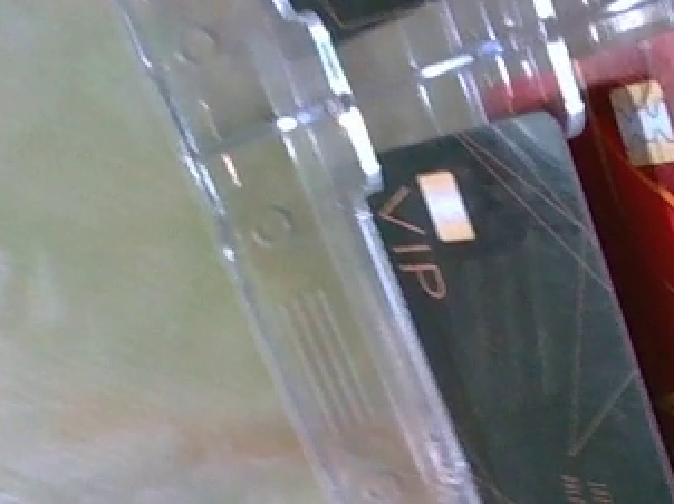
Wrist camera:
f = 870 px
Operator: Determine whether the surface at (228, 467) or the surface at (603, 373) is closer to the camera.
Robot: surface at (603, 373)
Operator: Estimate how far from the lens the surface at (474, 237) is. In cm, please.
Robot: 12.9
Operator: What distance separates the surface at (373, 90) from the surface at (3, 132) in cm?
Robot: 8.0
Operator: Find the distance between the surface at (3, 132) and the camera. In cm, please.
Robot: 17.5
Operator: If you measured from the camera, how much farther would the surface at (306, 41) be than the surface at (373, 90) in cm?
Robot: 4.3
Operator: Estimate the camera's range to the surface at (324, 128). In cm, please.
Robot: 17.8
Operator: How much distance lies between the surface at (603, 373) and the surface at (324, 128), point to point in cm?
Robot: 8.3
